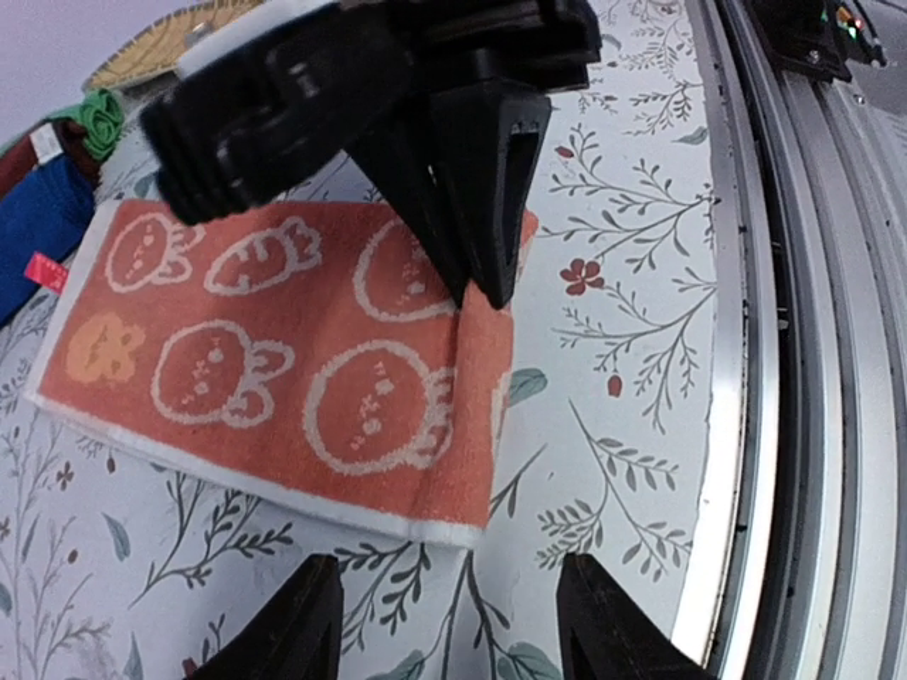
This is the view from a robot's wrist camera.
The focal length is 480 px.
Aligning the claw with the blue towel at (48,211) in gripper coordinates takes 26 cm to the left and 6 cm up.
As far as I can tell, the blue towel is 23 cm from the camera.
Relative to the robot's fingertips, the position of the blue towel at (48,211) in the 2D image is higher.
